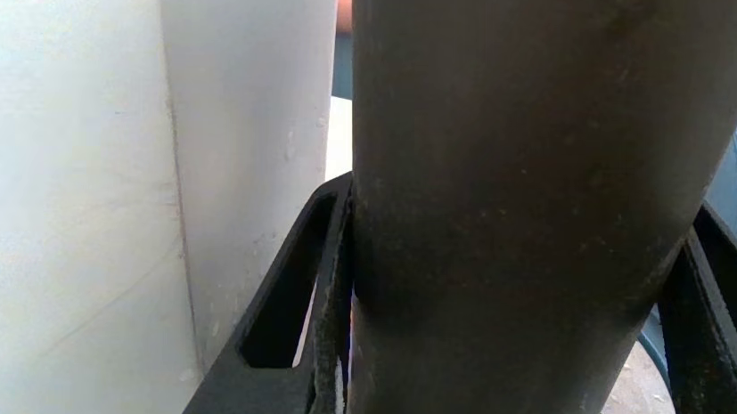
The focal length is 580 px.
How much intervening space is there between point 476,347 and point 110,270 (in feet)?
0.211

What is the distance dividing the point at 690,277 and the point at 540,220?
37 mm

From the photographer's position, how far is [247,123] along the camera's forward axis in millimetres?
123

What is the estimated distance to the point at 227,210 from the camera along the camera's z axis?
123 mm

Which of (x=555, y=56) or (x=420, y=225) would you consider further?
(x=420, y=225)

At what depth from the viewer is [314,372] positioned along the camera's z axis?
0.091 meters

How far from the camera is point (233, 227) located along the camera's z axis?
0.418 feet

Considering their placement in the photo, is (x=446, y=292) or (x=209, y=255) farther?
(x=209, y=255)

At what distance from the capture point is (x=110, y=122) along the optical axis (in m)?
0.092

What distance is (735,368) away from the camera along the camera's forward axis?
7.8cm

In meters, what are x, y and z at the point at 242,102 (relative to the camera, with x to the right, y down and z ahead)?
(-0.024, -0.020, 0.118)

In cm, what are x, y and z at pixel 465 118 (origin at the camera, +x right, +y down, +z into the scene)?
(1.3, -1.2, 7.8)

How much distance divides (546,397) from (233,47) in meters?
0.088

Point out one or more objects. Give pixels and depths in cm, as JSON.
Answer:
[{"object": "cup", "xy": [532, 202], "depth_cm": 8.1}]

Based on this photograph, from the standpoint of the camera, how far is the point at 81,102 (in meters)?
0.088

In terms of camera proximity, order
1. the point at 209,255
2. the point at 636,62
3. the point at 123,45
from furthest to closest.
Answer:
the point at 209,255 → the point at 123,45 → the point at 636,62

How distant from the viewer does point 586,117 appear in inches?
2.83
